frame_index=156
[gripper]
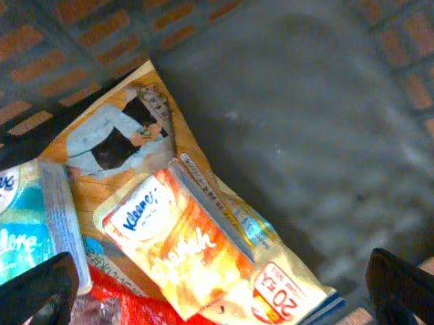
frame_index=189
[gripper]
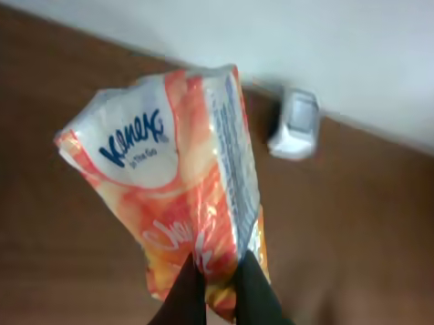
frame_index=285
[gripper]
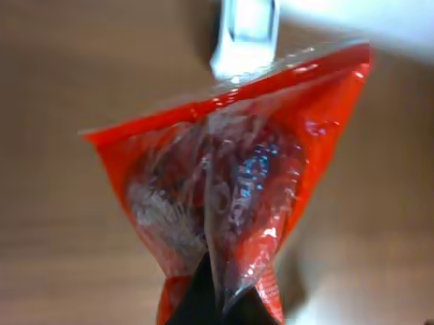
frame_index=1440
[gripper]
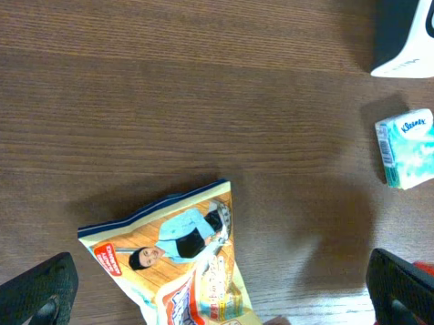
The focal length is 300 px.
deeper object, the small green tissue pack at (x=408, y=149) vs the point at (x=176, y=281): The small green tissue pack at (x=408, y=149)
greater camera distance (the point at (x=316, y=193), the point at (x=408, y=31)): The point at (x=316, y=193)
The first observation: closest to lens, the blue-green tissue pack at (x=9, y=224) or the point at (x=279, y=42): The blue-green tissue pack at (x=9, y=224)
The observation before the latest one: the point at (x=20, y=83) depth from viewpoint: 16 inches
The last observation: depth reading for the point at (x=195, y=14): 11 inches
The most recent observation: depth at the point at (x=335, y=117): 12 inches
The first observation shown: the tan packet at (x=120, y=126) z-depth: 7 inches
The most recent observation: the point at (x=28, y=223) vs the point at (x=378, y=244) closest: The point at (x=28, y=223)
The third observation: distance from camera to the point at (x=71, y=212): 16 inches
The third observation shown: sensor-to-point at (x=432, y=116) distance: 28 inches
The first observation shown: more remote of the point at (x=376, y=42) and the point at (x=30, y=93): The point at (x=376, y=42)
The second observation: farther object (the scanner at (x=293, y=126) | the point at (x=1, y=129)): The scanner at (x=293, y=126)
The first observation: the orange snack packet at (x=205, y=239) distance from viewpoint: 6 inches
